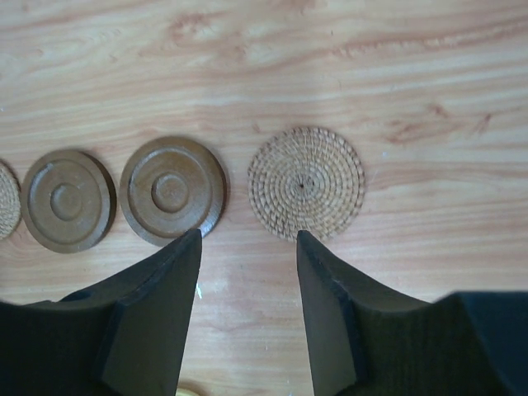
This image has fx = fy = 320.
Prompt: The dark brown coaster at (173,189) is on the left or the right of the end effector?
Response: Left

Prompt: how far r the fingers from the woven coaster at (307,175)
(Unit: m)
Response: About 0.161 m

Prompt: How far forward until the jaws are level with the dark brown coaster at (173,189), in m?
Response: About 0.127 m

